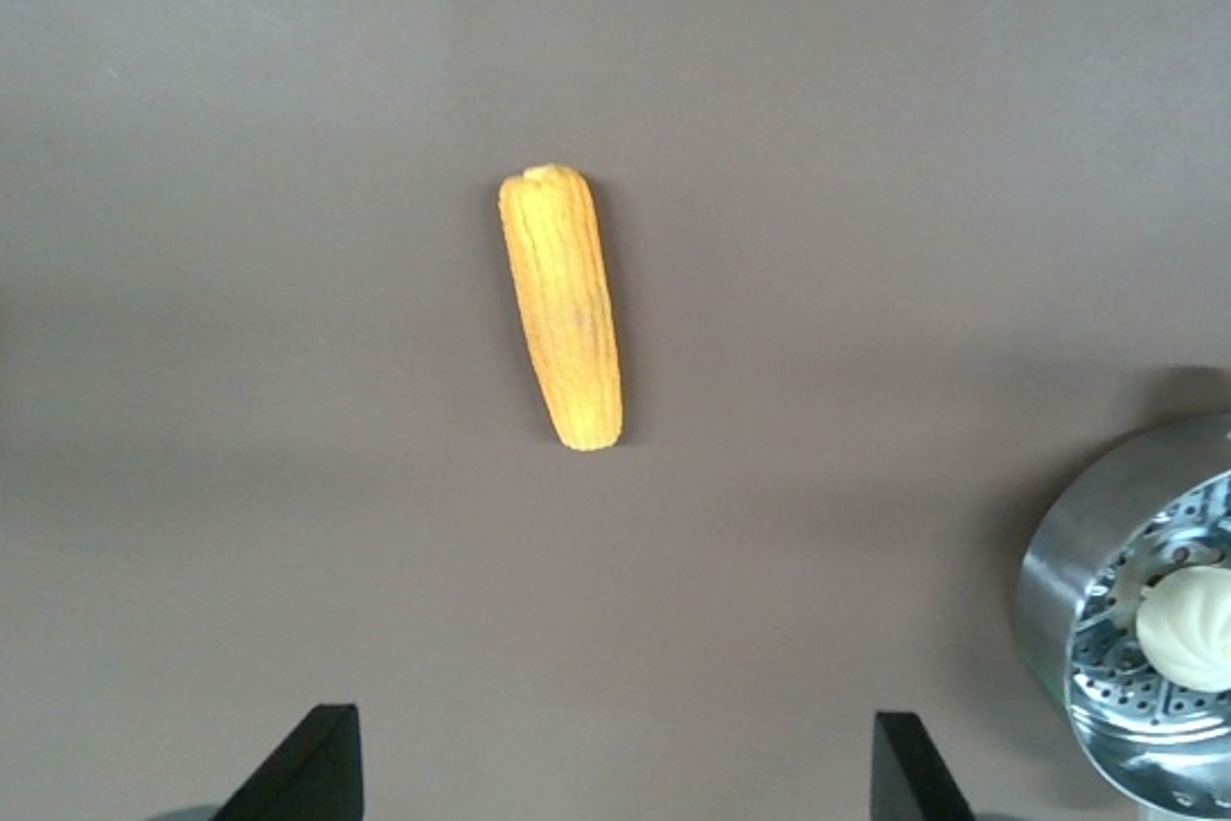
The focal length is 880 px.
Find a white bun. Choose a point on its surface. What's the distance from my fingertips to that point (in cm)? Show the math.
Where the fingertips would meet: pixel (624, 731), depth ≈ 16.4 cm
White bun: pixel (1202, 625), depth ≈ 51.9 cm
Ahead = object depth − fingertip depth = 51.9 − 16.4 = 35.5 cm
Right of the fingertips ≈ 32.3 cm
Down from the fingertips ≈ 6.7 cm
Total distance = √(ahead² + right² + down²) = √(35.5² + 32.3² + 6.7²) = 48.5 cm
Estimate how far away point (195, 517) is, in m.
0.537
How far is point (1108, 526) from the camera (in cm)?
48.2
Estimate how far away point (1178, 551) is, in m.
0.551
